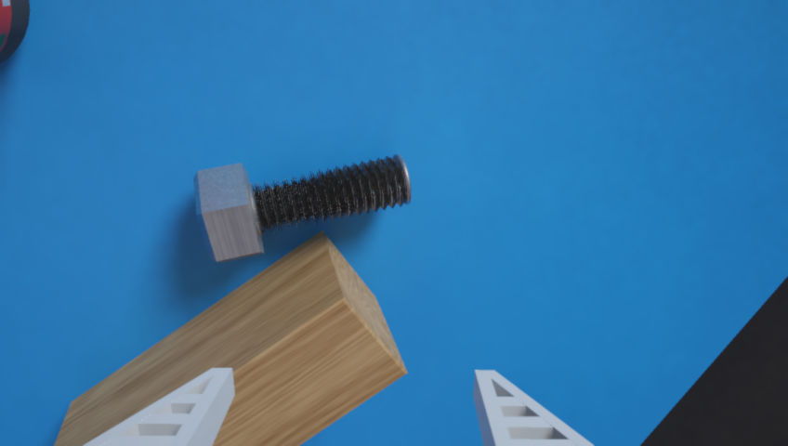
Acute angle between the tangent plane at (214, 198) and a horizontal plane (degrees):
60
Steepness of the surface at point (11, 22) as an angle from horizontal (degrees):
89
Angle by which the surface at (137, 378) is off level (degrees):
90
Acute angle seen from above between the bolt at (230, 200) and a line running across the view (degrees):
6
